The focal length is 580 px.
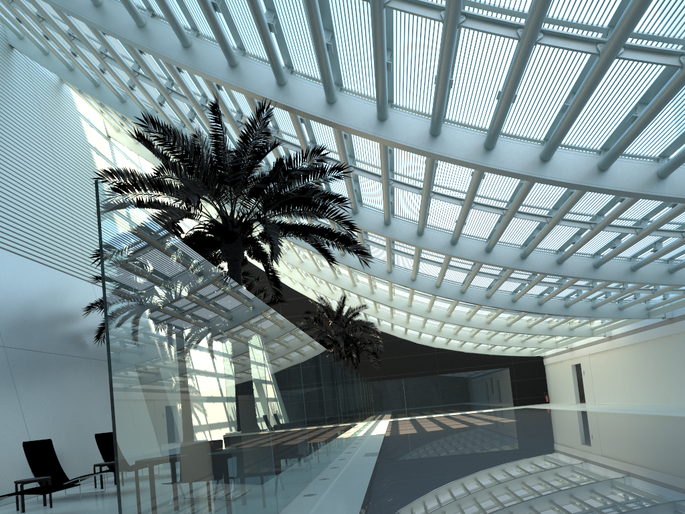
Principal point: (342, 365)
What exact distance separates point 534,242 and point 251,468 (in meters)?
10.8

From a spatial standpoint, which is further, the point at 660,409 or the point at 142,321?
the point at 660,409

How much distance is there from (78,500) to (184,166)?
6.14 metres

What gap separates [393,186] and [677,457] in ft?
26.4

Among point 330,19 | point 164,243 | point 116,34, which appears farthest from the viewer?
point 116,34

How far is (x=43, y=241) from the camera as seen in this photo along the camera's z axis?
621 inches

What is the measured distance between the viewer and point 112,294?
11.0 feet

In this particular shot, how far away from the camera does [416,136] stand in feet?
33.0

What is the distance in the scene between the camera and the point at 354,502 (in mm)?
7605

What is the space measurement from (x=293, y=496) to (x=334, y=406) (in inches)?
267

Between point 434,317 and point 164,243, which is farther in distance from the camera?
point 434,317

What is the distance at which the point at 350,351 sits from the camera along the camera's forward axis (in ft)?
124

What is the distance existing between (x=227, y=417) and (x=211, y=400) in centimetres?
44

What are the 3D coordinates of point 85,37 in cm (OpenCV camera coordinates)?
(-586, -749, 1333)

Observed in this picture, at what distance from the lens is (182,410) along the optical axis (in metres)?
4.27

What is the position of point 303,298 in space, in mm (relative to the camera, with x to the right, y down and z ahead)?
(-2792, -4760, 41605)

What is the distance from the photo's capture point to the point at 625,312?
2134cm

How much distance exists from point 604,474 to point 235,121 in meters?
10.8

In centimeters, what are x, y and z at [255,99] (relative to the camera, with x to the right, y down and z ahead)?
(-158, -484, 1061)

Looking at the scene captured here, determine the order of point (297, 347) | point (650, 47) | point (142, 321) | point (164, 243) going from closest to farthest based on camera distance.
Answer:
point (142, 321) < point (164, 243) < point (650, 47) < point (297, 347)

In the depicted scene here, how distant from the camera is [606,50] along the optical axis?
6.80 meters

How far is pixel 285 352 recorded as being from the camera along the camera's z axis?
868 centimetres

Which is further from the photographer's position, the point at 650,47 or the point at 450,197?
the point at 450,197
